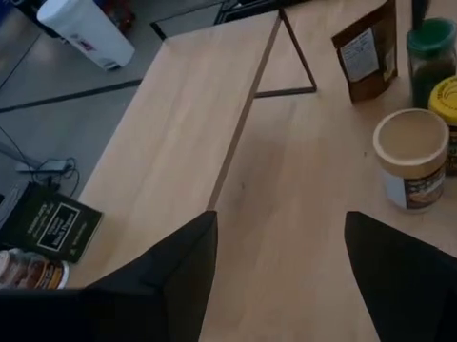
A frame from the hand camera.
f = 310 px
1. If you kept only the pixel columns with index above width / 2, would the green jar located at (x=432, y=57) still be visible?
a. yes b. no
a.
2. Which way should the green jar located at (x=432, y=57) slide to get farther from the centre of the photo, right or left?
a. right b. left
a.
